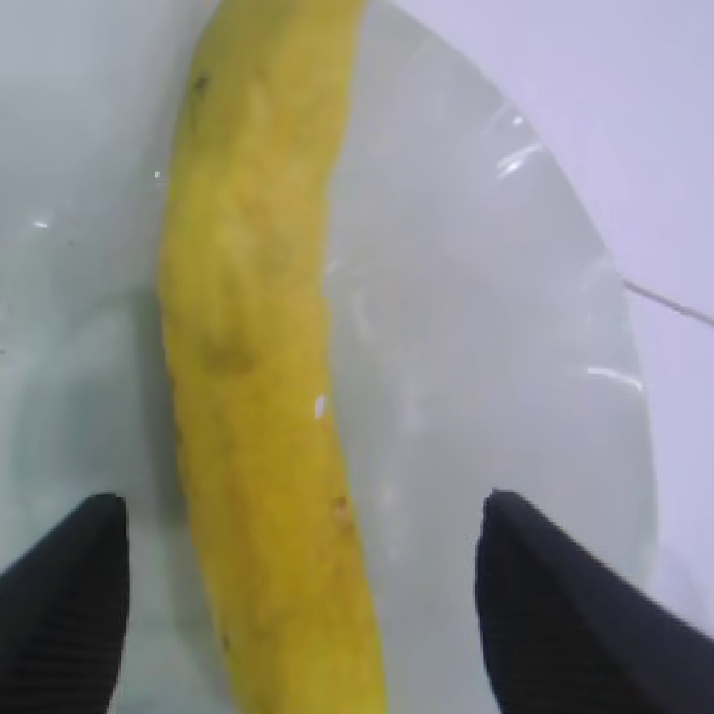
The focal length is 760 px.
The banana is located 99 millimetres from the end effector's fingertips.
